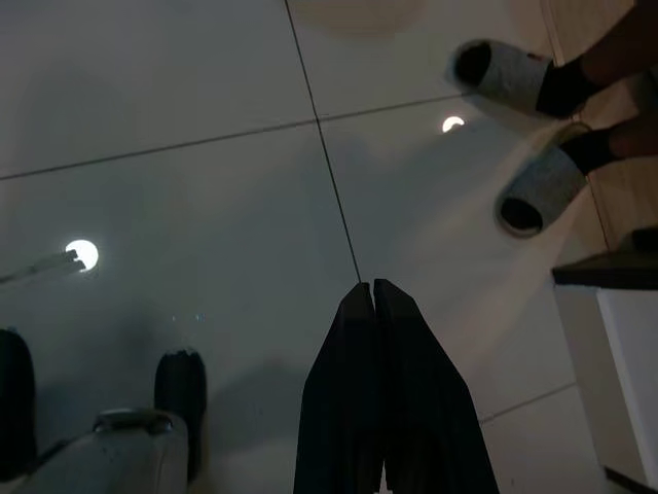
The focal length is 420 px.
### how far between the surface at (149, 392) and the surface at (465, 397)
0.653 meters

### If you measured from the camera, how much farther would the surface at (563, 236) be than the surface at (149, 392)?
0.180 meters

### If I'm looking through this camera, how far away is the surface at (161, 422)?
0.330 meters

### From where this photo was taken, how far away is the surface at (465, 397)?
0.072 meters

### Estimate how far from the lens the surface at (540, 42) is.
0.822 meters

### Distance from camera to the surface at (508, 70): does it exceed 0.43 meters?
yes

